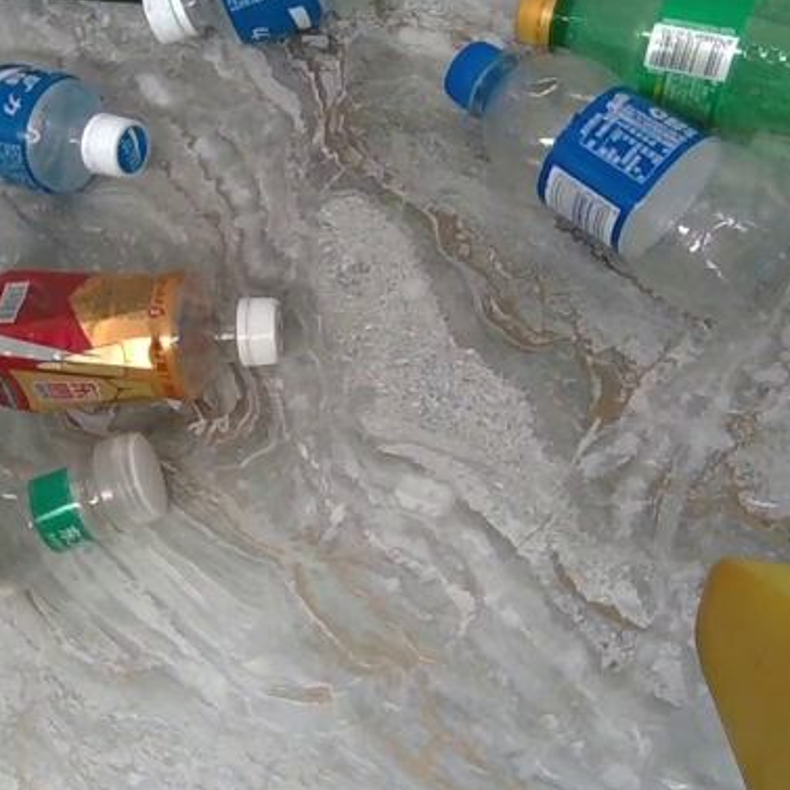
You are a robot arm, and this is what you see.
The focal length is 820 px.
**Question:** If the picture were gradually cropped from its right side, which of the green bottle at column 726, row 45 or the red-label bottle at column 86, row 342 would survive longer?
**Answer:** the red-label bottle

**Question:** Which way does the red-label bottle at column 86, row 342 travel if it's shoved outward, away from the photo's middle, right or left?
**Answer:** left

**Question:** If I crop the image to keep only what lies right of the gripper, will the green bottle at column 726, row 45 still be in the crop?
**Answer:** yes

